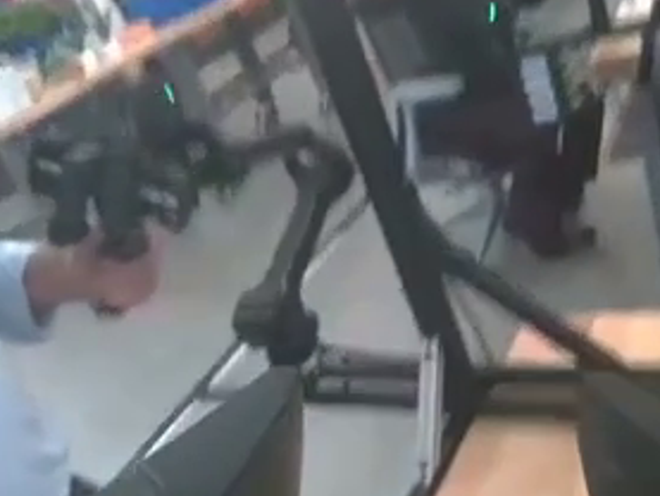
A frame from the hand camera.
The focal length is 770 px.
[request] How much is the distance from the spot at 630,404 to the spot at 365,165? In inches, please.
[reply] Roughly 24.8 inches.
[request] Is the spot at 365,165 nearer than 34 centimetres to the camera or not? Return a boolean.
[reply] False
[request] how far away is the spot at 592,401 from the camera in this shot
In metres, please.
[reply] Around 0.097 metres.
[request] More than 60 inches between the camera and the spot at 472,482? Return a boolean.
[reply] False
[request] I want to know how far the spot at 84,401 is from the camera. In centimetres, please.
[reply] About 294.1 centimetres.
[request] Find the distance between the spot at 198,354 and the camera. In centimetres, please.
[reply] The depth is 292.6 centimetres.
